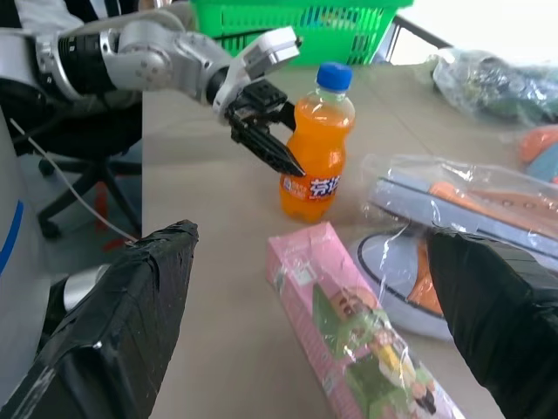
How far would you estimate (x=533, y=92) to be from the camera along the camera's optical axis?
51.8cm

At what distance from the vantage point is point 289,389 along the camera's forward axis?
0.247 metres

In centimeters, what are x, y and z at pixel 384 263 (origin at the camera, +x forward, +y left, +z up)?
(28.7, -9.2, -4.3)

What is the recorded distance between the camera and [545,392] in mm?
62

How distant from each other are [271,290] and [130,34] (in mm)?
286

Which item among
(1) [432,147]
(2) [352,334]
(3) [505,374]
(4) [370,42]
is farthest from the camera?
(4) [370,42]

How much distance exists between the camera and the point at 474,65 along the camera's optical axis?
0.549 meters

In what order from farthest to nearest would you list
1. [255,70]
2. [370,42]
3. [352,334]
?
[370,42] > [255,70] > [352,334]

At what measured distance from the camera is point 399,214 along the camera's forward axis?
1.046 ft

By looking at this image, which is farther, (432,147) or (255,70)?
(432,147)

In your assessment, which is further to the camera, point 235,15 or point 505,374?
point 235,15

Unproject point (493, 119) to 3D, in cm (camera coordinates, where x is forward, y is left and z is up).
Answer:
(56.4, -36.1, 15.3)

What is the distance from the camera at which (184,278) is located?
92 millimetres

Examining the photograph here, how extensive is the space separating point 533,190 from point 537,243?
0.069 meters

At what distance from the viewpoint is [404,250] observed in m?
0.294

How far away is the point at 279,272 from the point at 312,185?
0.096m

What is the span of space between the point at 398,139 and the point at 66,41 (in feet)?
1.435

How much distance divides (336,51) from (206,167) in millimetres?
421

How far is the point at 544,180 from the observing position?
1.393 ft

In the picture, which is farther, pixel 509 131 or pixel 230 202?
pixel 509 131

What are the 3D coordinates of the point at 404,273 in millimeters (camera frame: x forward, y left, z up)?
(280, -105, -51)

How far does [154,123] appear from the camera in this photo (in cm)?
47.5

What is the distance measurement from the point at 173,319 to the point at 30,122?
380 mm
